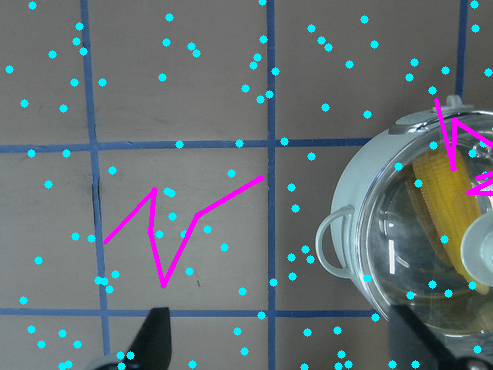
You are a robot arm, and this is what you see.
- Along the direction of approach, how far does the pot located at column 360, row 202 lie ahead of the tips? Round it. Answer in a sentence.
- The forward offset of the pot located at column 360, row 202 from the gripper's fingertips along the gripper's pointing direction is 19 centimeters.
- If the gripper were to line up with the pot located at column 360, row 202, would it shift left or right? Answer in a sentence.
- With the gripper as reference, the pot located at column 360, row 202 sits to the right.
